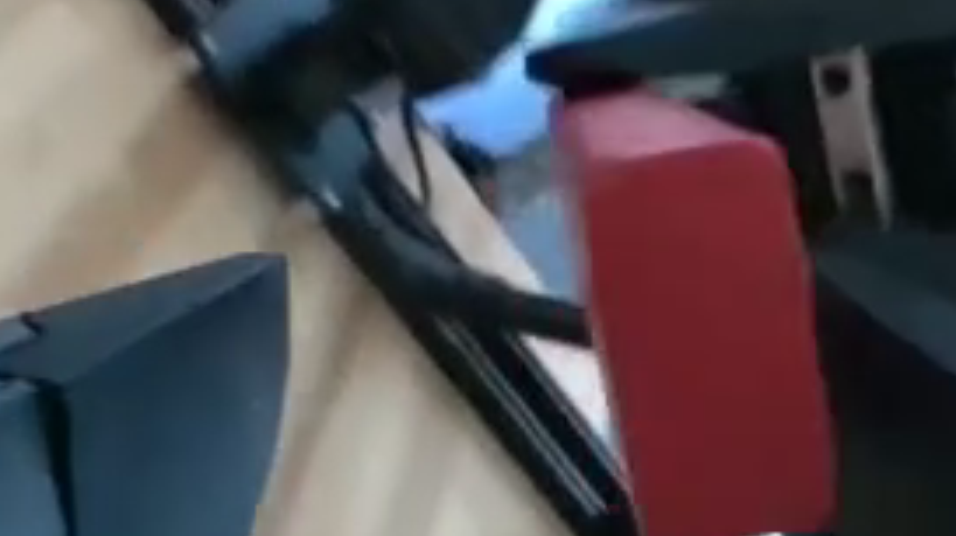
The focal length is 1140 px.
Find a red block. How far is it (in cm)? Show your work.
Pixel: (677, 180)
Opposite edges: (597, 335), (810, 293)
Span in the image = sqrt((810 - 597)^2 + (335 - 293)^2) = 217 px
Physical span: about 1.7 cm
Distance from the camera = focal length * physical span / span in the image = 1140 * 1.7 / 217 = 8.9 cm
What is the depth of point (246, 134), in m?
0.641
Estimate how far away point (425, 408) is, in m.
0.659
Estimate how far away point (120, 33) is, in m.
0.590
